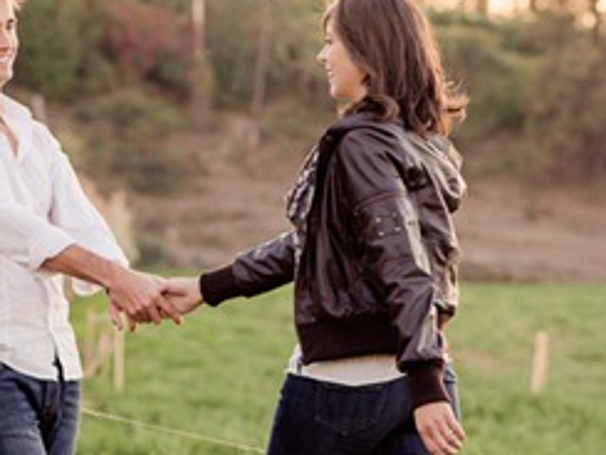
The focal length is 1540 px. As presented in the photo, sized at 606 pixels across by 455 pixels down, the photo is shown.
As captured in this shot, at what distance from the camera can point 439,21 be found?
47570mm

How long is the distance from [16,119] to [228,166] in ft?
116

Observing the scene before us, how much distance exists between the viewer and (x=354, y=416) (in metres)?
3.45

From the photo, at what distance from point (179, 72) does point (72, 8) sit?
173 inches

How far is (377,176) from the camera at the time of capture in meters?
3.38

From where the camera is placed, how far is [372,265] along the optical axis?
337cm

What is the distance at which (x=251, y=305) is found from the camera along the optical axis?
79.2ft

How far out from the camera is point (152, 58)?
133 ft

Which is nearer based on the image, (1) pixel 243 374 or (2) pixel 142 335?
(1) pixel 243 374

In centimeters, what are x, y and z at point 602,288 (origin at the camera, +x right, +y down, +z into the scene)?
(611, 123, 3221)

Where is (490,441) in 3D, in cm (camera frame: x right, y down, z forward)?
(130, 149, 1095)

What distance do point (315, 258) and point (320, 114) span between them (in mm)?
37973

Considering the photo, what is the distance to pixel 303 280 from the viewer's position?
3.51m

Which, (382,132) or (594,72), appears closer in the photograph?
(382,132)

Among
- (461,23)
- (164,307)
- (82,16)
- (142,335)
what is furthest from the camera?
(461,23)

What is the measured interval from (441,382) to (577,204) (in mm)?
37729

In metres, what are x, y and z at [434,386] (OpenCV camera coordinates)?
(0.28, 0.34, 3.36)

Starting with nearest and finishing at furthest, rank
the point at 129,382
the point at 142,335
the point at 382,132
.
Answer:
the point at 382,132 → the point at 129,382 → the point at 142,335

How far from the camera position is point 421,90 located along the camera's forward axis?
3.52m

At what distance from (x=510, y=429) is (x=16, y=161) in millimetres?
8322

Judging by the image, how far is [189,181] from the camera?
38295 millimetres

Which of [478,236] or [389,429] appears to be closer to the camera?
[389,429]

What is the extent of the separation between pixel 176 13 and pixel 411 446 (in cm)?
3881
